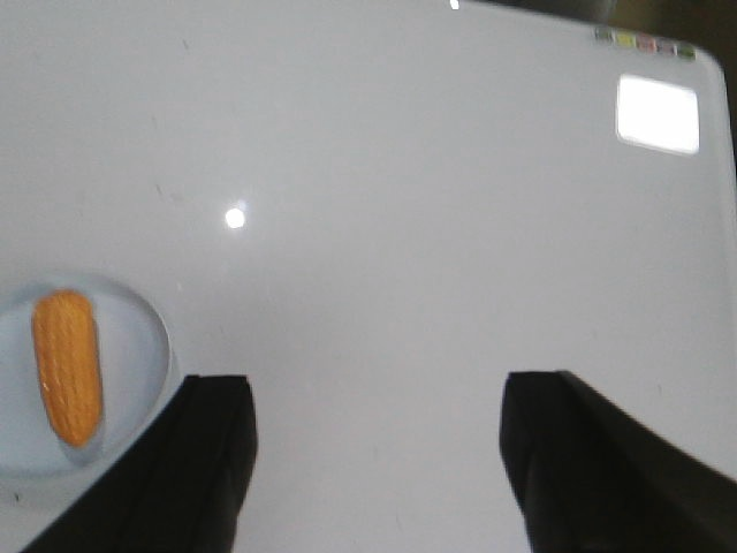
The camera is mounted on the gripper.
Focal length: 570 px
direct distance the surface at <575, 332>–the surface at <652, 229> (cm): 16.5
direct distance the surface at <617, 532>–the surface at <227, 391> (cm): 6.8
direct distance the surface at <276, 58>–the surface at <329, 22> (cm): 9.1
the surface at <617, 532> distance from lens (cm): 7.6
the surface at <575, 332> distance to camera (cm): 57.2
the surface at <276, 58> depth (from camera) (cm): 68.1
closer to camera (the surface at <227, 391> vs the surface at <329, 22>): surface at <227, 391>
